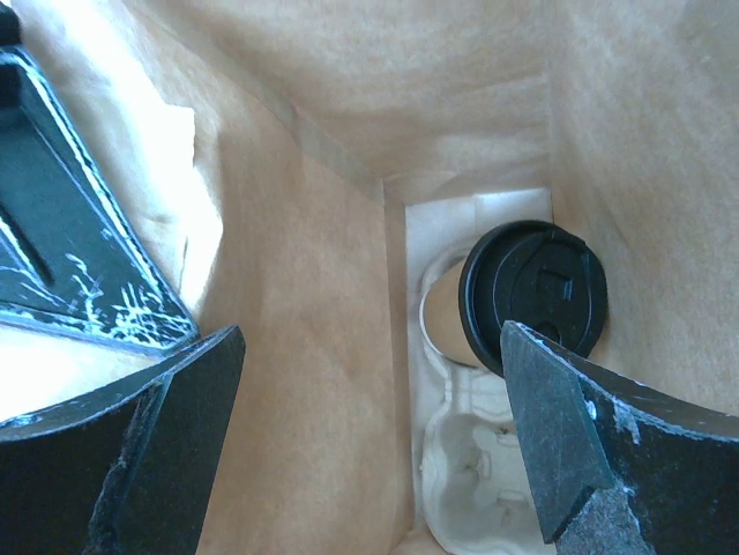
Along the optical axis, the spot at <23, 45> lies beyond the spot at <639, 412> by 1.7 in.
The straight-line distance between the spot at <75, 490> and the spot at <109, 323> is 2.2 in.
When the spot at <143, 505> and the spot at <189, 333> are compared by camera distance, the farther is the spot at <189, 333>.
